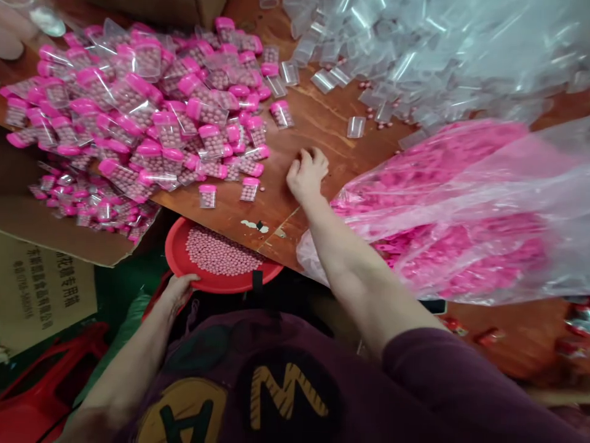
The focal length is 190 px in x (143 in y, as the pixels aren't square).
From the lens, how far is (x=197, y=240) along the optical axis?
528 millimetres

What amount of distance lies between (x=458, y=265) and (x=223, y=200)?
0.569 metres

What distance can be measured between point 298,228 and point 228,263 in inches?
9.99

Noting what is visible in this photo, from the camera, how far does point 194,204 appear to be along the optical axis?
0.414m

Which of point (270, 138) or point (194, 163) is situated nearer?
point (194, 163)

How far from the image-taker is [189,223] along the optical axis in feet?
1.696

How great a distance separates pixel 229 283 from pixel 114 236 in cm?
46.7

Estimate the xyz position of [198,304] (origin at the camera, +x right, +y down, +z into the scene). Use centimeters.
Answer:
(-22.9, 26.7, 43.1)

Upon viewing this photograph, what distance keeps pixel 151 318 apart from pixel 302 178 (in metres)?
0.477

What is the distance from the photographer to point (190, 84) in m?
0.278

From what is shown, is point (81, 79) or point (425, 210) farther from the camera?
point (425, 210)

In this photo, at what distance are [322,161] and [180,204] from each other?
13.45 inches

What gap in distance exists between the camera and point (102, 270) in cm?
98.6

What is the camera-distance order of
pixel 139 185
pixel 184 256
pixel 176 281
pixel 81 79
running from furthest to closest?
1. pixel 184 256
2. pixel 176 281
3. pixel 139 185
4. pixel 81 79

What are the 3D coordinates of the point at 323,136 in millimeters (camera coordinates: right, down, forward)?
(60, -261, 474)

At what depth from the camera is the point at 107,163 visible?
11.66 inches

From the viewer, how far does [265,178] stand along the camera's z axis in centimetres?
45.9

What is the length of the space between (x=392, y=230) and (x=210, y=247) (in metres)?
0.450

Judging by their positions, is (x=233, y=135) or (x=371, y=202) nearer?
(x=233, y=135)

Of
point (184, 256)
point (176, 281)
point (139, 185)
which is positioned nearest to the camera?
point (139, 185)

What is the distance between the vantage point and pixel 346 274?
30.8 cm

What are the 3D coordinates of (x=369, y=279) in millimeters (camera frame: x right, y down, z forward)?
(92, 100, 288)

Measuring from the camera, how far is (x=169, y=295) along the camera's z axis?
1.249ft
